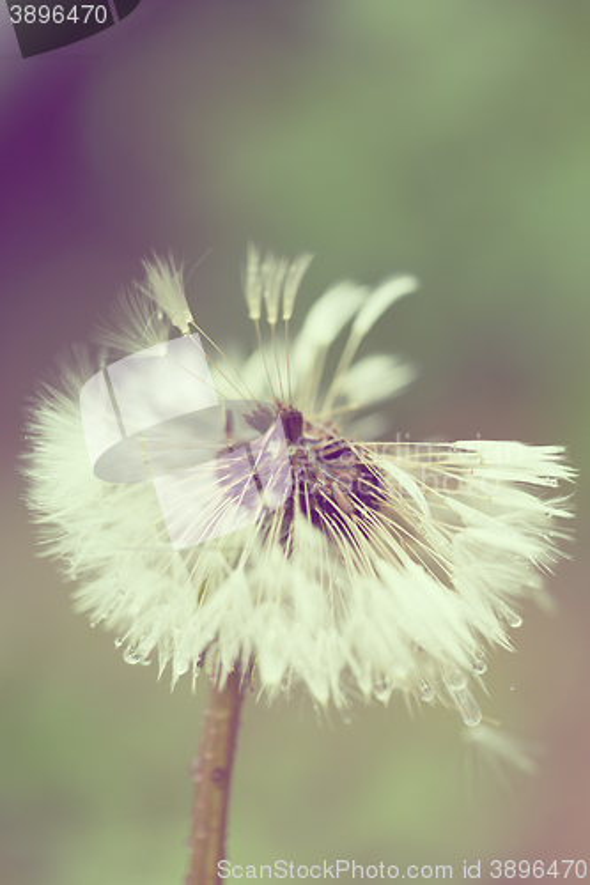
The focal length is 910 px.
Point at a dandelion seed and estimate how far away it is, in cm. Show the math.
Location: (319, 544)
Edges: (32, 432), (537, 592)
Size in the image = sqrt((537 - 32)^2 + (592 - 432)^2) = 530 px
True size: about 4.1 cm
Depth = focal length * true size / size in the image = 910 * 4.1 / 530 = 7.0 cm
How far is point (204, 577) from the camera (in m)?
0.07
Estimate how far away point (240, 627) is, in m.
0.06
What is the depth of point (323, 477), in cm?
7.2
